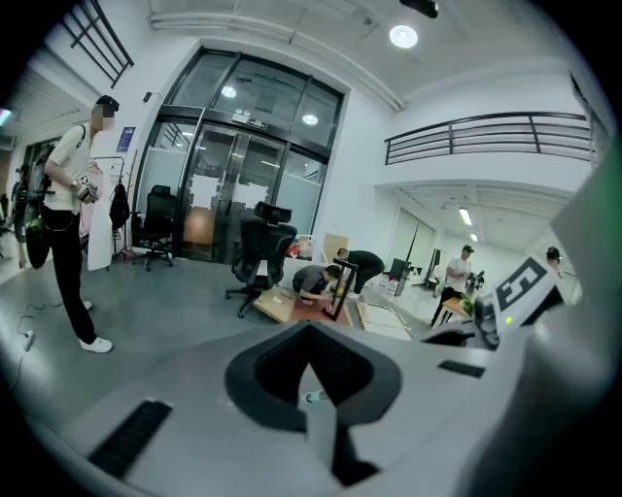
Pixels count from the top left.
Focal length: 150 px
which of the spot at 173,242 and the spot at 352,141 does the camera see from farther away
spot at 352,141

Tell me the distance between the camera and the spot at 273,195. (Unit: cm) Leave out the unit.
253

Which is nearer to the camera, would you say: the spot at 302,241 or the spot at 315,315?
spot at 315,315

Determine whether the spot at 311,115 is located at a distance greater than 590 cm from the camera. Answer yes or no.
no

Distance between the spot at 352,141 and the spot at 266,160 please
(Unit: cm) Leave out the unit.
180

